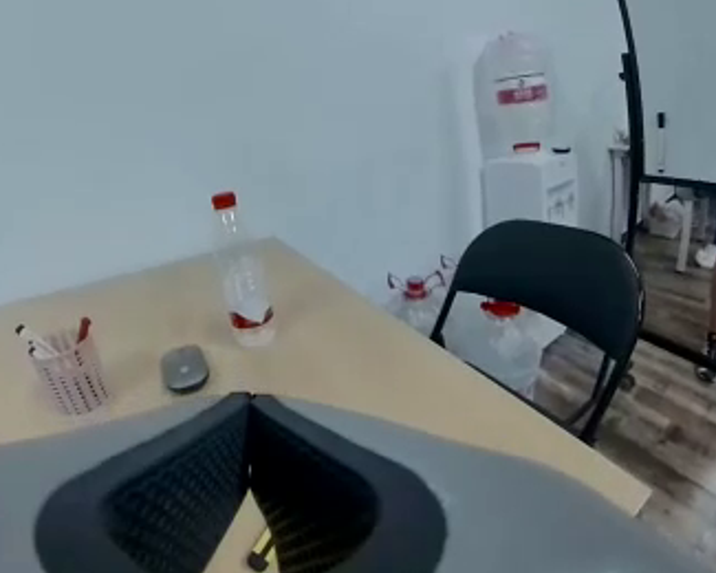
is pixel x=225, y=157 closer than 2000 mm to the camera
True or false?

True.

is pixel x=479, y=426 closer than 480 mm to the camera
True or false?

True.

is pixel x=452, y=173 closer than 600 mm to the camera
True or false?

False.

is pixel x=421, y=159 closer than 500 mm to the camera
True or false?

False.

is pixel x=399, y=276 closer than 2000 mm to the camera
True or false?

True.

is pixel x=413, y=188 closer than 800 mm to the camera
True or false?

False.

